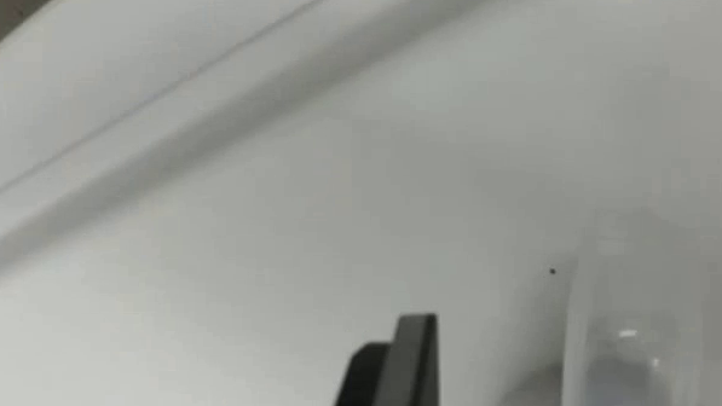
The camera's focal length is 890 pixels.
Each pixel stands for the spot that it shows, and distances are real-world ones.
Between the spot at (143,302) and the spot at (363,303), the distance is 2.8 in.
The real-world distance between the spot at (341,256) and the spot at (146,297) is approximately 2.5 in.
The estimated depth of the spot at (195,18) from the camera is 11.7 in.
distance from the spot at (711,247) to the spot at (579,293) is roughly 1.6 in
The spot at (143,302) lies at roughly 11.4 in from the camera.
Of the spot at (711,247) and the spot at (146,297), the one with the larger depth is the spot at (146,297).
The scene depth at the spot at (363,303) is 10.7 in.
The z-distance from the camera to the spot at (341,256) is 10.6 in.
